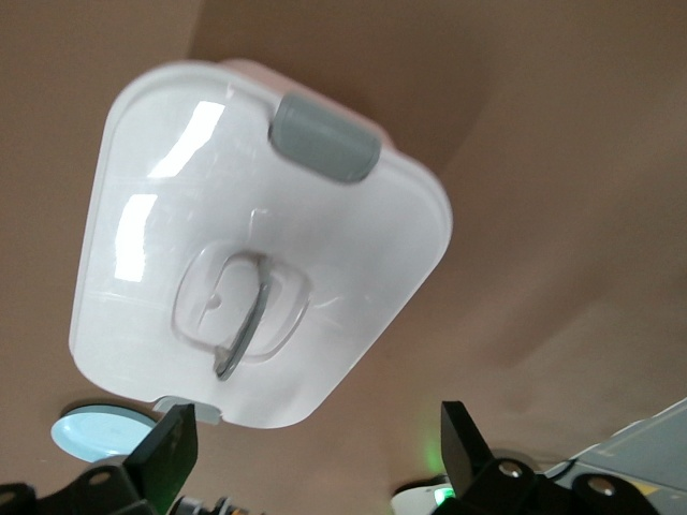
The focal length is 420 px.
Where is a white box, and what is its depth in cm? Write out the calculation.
Location: (322, 225)
Edges: (89, 208), (405, 304)
Span in pixels = √((405 - 89)² + (304 - 208)²) = 330 px
Real span ≈ 23.6 cm
Depth = focal length × real span / span in pixels = 420 × 23.6 / 330 = 30.0 cm
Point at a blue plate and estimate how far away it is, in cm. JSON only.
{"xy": [91, 433], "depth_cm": 70.3}
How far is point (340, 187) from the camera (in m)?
0.262
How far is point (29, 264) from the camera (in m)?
0.486
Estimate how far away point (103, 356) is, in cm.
35.8
